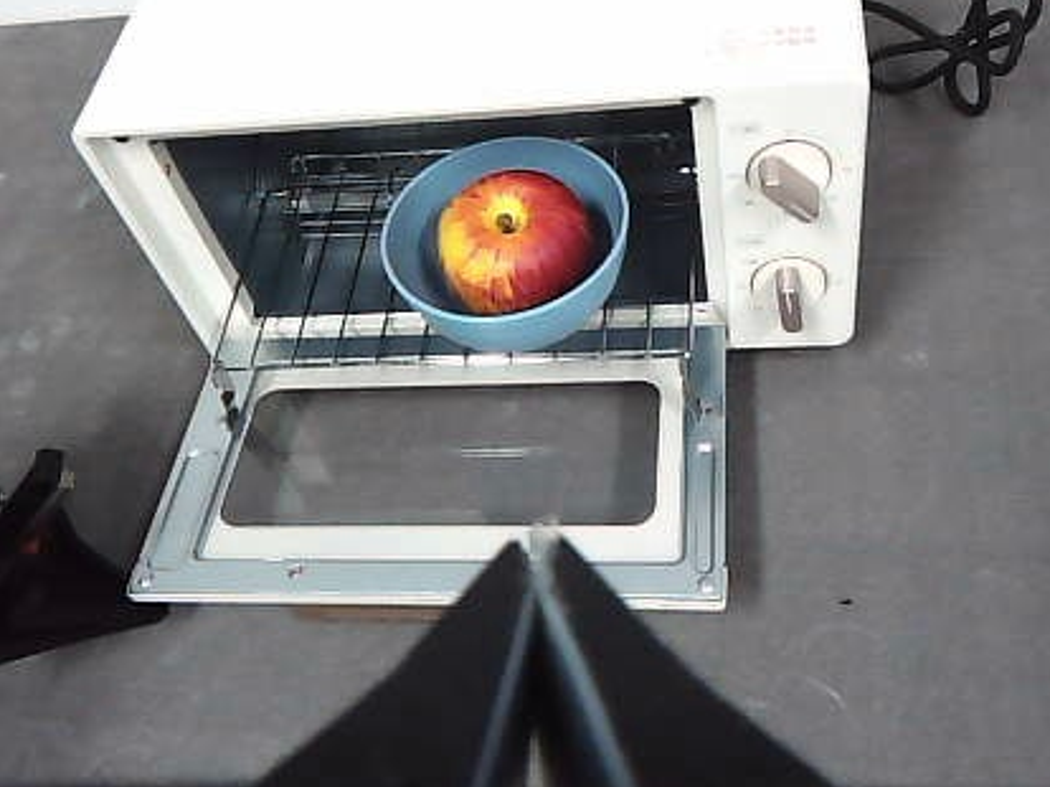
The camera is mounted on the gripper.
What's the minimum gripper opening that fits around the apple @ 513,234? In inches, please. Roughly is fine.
3 in
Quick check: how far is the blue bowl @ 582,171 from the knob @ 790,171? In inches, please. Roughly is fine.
4 in
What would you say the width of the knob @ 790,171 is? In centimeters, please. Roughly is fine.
4 cm
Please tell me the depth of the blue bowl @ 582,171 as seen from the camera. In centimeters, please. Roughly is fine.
57 cm
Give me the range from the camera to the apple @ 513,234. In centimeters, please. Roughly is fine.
54 cm
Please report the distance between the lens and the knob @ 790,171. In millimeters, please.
501 mm
